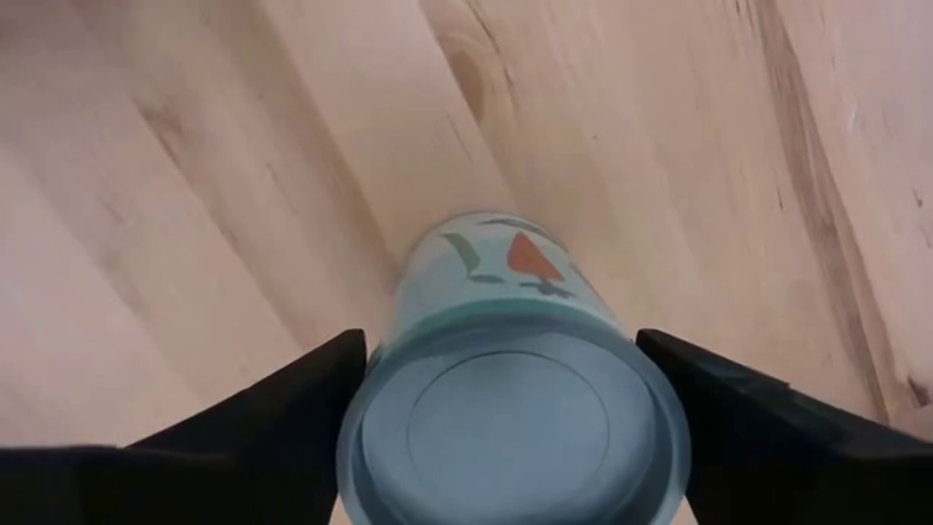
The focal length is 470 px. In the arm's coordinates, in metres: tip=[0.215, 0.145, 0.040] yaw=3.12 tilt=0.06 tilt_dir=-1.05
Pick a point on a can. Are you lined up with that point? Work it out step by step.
Can: pixel (513, 425)
Where the gripper would land: (508, 346)
Gap right in the image: about 0.000 m
Gap up in the image: about -0.004 m
Image right, in the arm's axes = (cos(yaw), sin(yaw)) = (cos(3.12), sin(3.12)) = (-1.000, 0.022)
Image up, in the arm's axes = (-sin(yaw), cos(yaw)) = (-0.022, -1.000)
Move = gap right * image right + gap up * image up = 0.000 * (-1.000, 0.022) + (-0.004) * (-0.022, -1.000) = (0.000, 0.004) m
Goal = tip + move = (0.215, 0.145) + (0.000, 0.004) = (0.215, 0.149) m
Length of the move = sqrt(0.000^2 + 0.004^2) = 0.004 m
Lined up (within 0.02 m)? 0.004 < 0.02, so yes
